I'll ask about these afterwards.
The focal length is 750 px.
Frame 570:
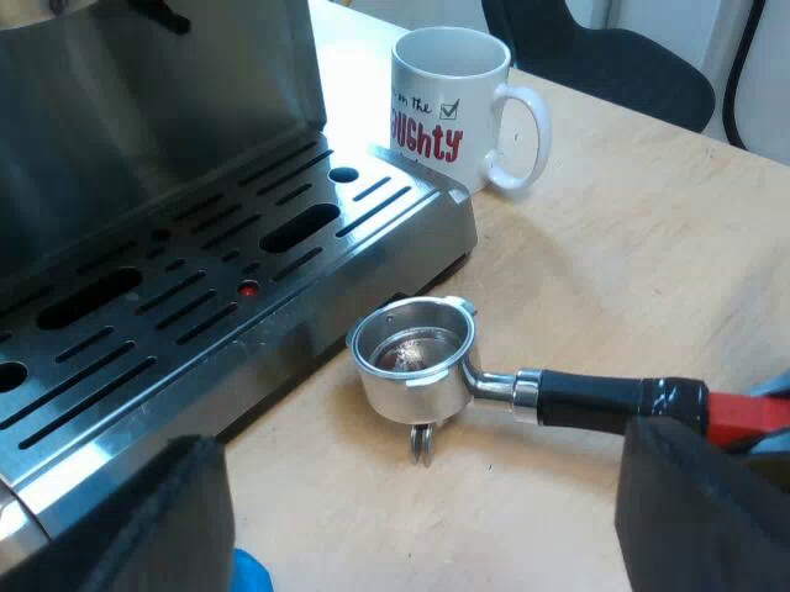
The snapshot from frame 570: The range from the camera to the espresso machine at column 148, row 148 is 412 millimetres.
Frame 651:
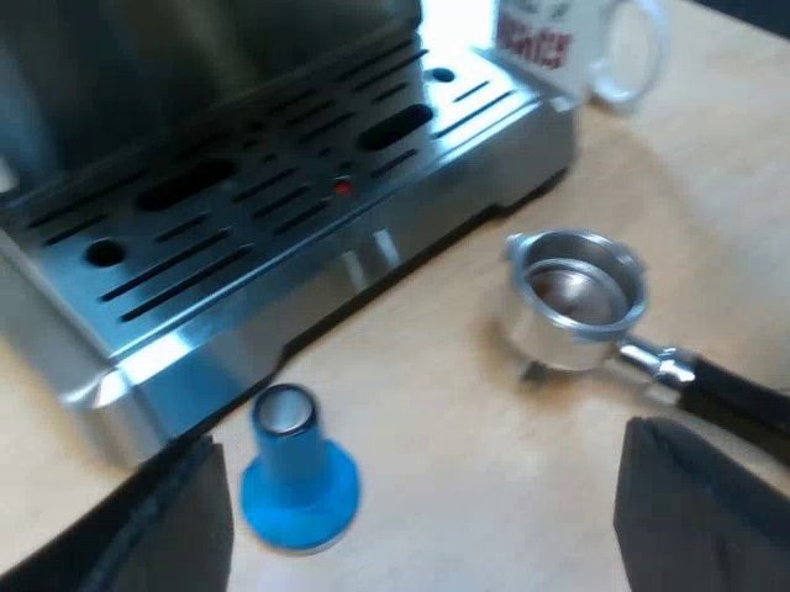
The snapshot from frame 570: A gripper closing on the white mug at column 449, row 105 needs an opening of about 108 millimetres.
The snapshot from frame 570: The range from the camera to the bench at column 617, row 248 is 516 millimetres.
